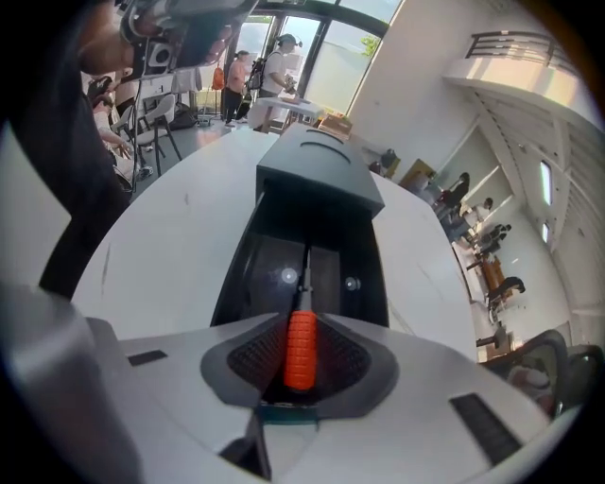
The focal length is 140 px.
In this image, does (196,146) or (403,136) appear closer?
(196,146)

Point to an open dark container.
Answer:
[312,217]

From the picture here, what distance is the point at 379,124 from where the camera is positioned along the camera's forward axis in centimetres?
207.7

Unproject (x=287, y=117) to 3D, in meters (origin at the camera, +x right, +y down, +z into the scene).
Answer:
(-0.179, -1.345, 1.234)

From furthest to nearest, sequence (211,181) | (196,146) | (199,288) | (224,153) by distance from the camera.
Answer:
(196,146)
(224,153)
(211,181)
(199,288)

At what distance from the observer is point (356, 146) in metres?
2.527

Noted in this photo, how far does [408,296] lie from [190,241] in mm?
340

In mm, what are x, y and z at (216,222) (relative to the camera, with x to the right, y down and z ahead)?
(-125, -28, 182)

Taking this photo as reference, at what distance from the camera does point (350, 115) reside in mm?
2087

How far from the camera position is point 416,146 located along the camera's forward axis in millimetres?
2177

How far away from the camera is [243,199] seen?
0.705ft

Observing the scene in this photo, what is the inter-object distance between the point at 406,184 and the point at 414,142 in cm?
106.7

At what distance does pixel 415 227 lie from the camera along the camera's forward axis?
1.019 feet

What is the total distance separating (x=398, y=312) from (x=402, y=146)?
353.8 centimetres

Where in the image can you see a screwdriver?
[301, 345]

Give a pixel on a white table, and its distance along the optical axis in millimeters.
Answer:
(180, 236), 156 millimeters

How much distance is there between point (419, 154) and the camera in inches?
90.50

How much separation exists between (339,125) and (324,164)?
265.8cm

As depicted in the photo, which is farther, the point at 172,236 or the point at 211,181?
the point at 211,181

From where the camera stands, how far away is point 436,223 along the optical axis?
0.378 m
